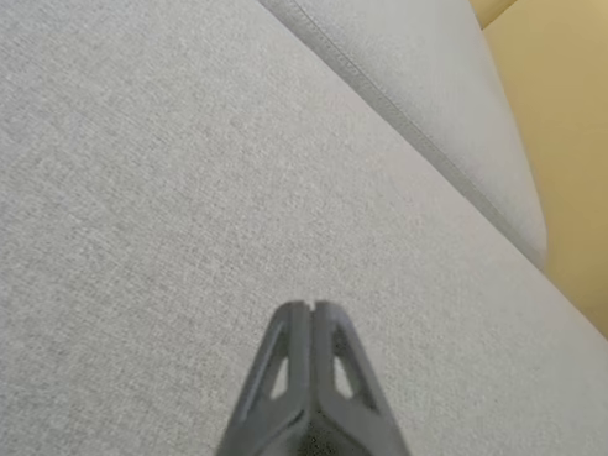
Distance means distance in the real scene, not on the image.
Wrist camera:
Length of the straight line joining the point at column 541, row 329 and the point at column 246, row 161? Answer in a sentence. The direct distance between the point at column 541, row 329 and the point at column 246, row 161 works out to 29.2 cm.
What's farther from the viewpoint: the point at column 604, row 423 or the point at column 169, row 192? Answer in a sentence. Comparing the point at column 604, row 423 with the point at column 169, row 192, the object at greater depth is the point at column 604, row 423.
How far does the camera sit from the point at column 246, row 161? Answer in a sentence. The distance from the camera to the point at column 246, row 161 is 30.4 cm.
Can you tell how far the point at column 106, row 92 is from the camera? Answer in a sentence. Seen from the camera, the point at column 106, row 92 lies at a depth of 26.3 cm.
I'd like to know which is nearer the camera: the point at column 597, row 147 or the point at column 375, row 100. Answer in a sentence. Weighing the point at column 597, row 147 against the point at column 375, row 100 for camera distance, the nearer is the point at column 375, row 100.
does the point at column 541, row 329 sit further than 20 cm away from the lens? yes
